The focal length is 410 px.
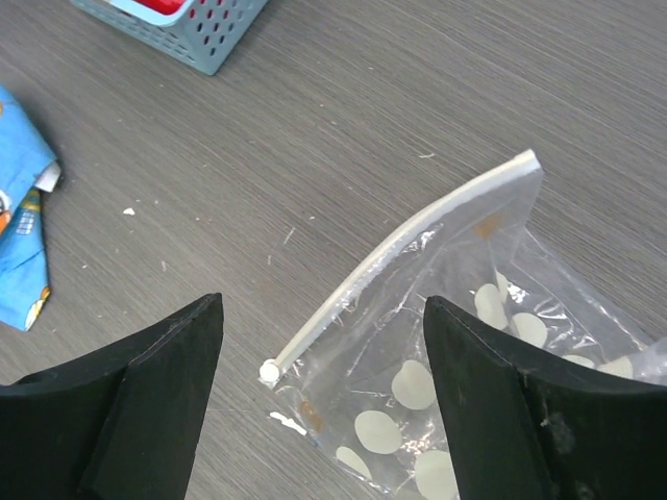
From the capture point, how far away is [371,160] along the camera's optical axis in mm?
358

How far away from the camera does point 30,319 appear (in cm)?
36.0

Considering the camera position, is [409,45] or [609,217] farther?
[409,45]

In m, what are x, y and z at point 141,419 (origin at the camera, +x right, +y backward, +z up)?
(-0.040, -0.086, -0.035)

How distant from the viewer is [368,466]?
253 millimetres

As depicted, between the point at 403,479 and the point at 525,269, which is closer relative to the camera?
the point at 403,479

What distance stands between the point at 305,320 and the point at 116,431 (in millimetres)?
259

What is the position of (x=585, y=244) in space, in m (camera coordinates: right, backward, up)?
(0.203, -0.320, 0.008)

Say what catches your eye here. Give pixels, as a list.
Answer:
- clear polka-dot zip-top bag (414,384)

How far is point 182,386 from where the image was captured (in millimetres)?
110

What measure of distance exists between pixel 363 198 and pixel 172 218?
0.564ft

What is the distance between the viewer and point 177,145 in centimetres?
38.4

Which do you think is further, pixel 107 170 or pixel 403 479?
pixel 107 170

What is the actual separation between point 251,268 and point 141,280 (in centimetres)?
10.1

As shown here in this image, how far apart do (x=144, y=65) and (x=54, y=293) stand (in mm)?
239

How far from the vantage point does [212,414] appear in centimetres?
32.6

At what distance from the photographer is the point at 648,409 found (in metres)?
0.047

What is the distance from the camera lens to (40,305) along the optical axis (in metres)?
0.362
